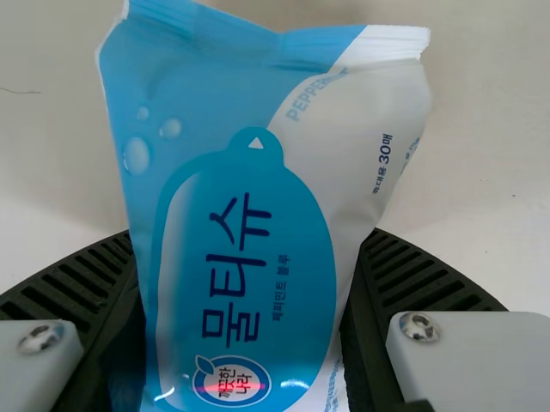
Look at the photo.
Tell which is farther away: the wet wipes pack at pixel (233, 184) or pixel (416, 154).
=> Pixel (416, 154) is the farther one.
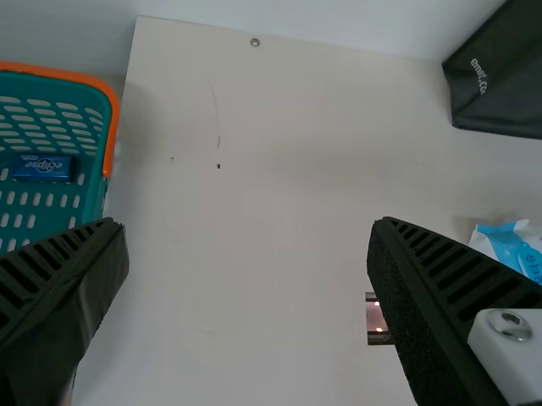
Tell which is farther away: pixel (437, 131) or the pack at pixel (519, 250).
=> Pixel (437, 131) is the farther one.
